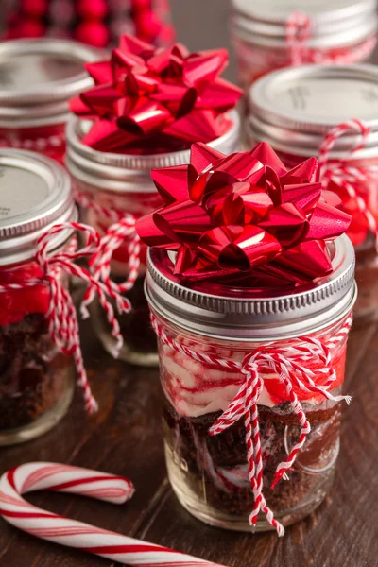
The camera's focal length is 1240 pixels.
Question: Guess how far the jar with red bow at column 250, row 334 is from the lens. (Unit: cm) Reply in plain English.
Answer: Measured from the camera, the jar with red bow at column 250, row 334 is 43.0 centimeters away.

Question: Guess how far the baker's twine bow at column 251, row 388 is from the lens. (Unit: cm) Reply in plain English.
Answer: Measured from the camera, the baker's twine bow at column 251, row 388 is 43.2 centimeters away.

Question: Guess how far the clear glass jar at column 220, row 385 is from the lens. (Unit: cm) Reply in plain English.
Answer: Measured from the camera, the clear glass jar at column 220, row 385 is 44.7 centimeters away.

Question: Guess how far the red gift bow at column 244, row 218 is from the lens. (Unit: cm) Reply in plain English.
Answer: Measured from the camera, the red gift bow at column 244, row 218 is 42.6 centimeters away.

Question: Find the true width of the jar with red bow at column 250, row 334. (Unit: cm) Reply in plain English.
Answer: To fit around the jar with red bow at column 250, row 334, the fingers should spread 6.7 centimeters.

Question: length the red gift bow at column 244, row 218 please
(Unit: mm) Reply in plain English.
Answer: The span of the red gift bow at column 244, row 218 along its longest direction is 72 millimeters.

